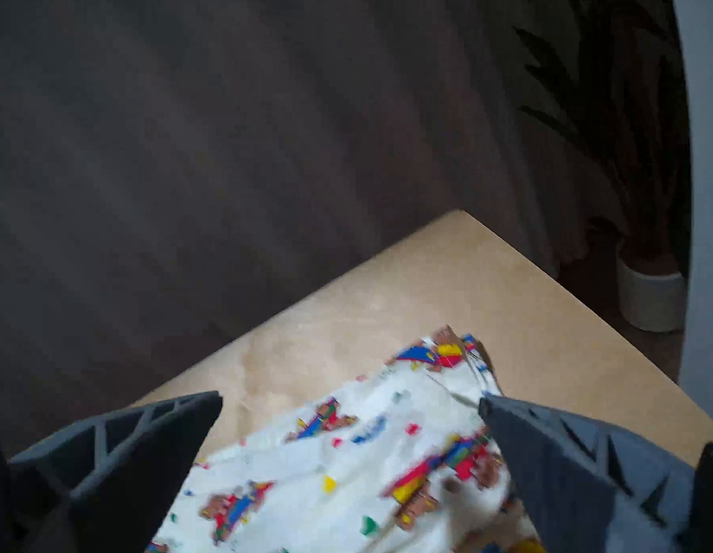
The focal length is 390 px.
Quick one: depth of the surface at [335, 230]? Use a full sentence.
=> Relative to the camera, the surface at [335, 230] sits at a depth of 102 centimetres.
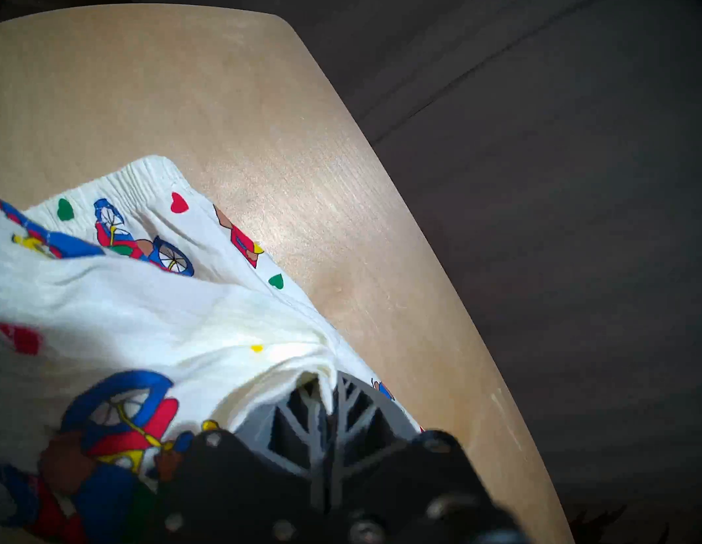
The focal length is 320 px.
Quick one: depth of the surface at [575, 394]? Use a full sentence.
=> Relative to the camera, the surface at [575, 394] sits at a depth of 92 centimetres.
